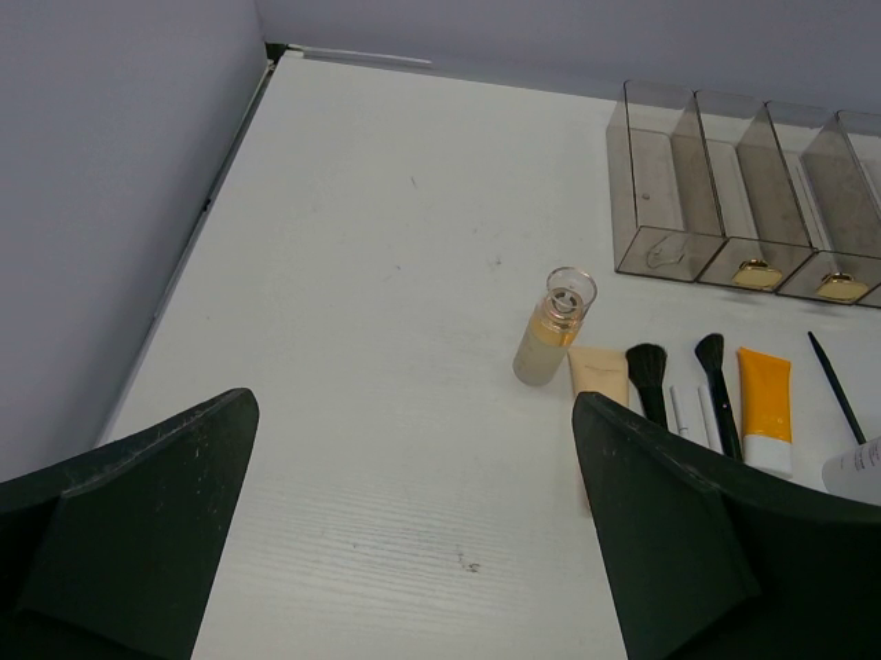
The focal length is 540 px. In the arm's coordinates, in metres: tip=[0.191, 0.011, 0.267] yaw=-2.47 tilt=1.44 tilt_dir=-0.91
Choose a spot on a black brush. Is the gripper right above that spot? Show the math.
Black brush: at (710, 349)
Going straight down, the gripper lands at: (404, 562)
Offset right in the picture ≈ 0.260 m
Offset up in the picture ≈ 0.174 m
Picture right, in the arm's axes = (cos(yaw), sin(yaw)) = (cos(-2.47), sin(-2.47)) = (-0.783, -0.622)
Picture up, in the arm's axes = (-sin(yaw), cos(yaw)) = (0.622, -0.783)
Move = offset right × picture right + offset up × picture up = 0.260 × (-0.783, -0.622) + 0.174 × (0.622, -0.783) = (-0.095, -0.298) m
Target = tip + move = (0.191, 0.011) + (-0.095, -0.298) = (0.096, -0.287) m
Distance to move = √((-0.095)² + (-0.298)²) = 0.313 m
Lined up (within 0.02 m)? 0.313 ≥ 0.02, so no
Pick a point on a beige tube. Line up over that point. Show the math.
Beige tube: at (598, 370)
Going straight down, the gripper lands at: (404, 562)
Offset right in the picture ≈ 0.156 m
Offset up in the picture ≈ 0.150 m
Picture right, in the arm's axes = (cos(yaw), sin(yaw)) = (cos(-2.47), sin(-2.47)) = (-0.783, -0.622)
Picture up, in the arm's axes = (-sin(yaw), cos(yaw)) = (0.622, -0.783)
Move = offset right × picture right + offset up × picture up = 0.156 × (-0.783, -0.622) + 0.150 × (0.622, -0.783) = (-0.029, -0.214) m
Target = tip + move = (0.191, 0.011) + (-0.029, -0.214) = (0.162, -0.203) m
Distance to move = √((-0.029)² + (-0.214)²) = 0.216 m
Lined up to begin with (within 0.02 m)? 0.216 ≥ 0.02, so no
